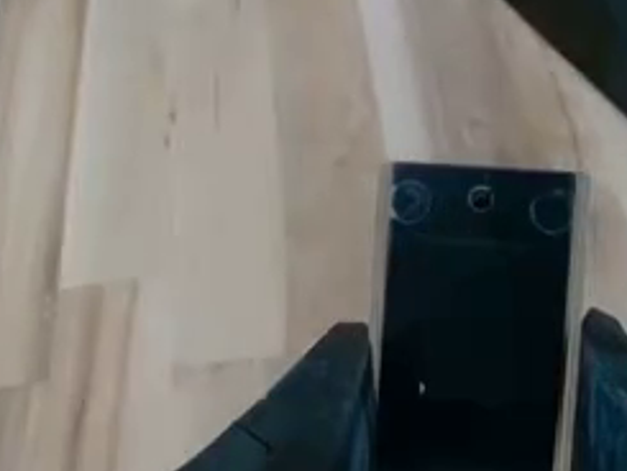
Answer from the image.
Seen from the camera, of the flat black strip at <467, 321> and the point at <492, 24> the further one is the point at <492, 24>.
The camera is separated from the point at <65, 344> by 12.3 inches.
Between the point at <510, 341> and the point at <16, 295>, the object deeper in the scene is the point at <16, 295>.
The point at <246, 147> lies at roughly 13.9 inches from the camera.
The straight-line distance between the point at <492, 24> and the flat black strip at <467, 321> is 11.8 inches.
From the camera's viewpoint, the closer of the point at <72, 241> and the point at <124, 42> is the point at <72, 241>.
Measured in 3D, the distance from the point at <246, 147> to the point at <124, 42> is 3.6 inches.
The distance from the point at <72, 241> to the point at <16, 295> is 1.1 inches.
